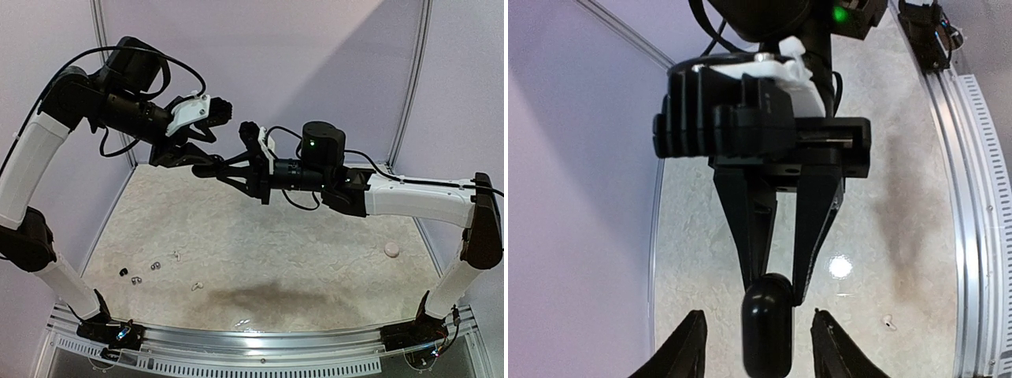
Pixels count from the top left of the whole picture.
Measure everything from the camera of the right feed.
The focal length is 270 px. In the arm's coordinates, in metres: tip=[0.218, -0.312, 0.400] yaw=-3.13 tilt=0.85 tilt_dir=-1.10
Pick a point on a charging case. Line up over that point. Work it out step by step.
Charging case: at (767, 332)
Going straight down, the gripper lands at: (862, 276)
Gap right in the picture ≈ -0.011 m
Gap up in the picture ≈ -0.011 m
Picture right, in the arm's axes = (cos(yaw), sin(yaw)) = (cos(-3.13), sin(-3.13)) = (-1.000, -0.012)
Picture up, in the arm's axes = (-sin(yaw), cos(yaw)) = (0.012, -1.000)
Move = gap right × picture right + gap up × picture up = -0.011 × (-1.000, -0.012) + (-0.011) × (0.012, -1.000) = (0.011, 0.011) m
Target = tip + move = (0.218, -0.312) + (0.011, 0.011) = (0.229, -0.301) m
Distance to move = √(0.011² + 0.011²) = 0.016 m
Lined up before the move (within 0.02 m)? 0.016 < 0.02, so yes
